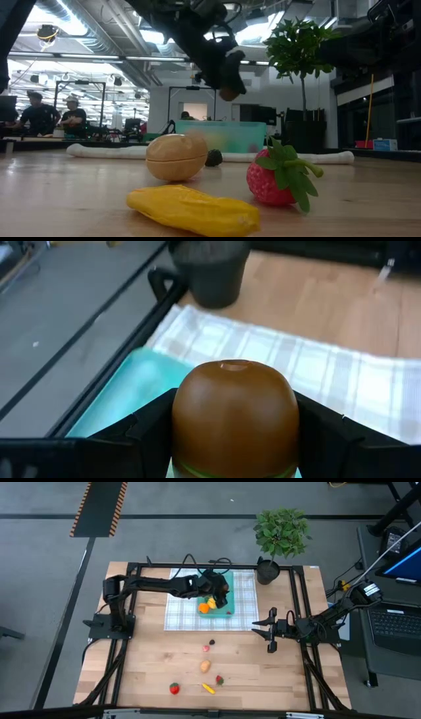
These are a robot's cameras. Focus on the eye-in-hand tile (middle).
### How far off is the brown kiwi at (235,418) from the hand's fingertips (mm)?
42 millimeters

